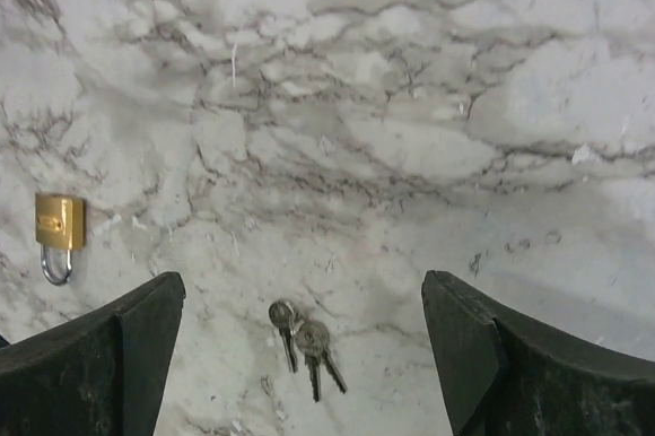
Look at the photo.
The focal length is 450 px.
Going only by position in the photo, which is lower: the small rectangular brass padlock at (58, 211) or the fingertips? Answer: The fingertips are lower in the photo.
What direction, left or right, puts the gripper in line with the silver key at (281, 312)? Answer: Left for the silver key at (281, 312).
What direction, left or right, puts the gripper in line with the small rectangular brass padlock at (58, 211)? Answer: Left for the small rectangular brass padlock at (58, 211).
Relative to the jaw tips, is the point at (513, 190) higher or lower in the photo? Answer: In the photo, the point at (513, 190) appears higher than the jaw tips.
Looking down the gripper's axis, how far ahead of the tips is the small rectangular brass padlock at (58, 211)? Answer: Around 142 mm forward.
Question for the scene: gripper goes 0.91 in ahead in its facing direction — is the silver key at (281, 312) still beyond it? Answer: Yes.
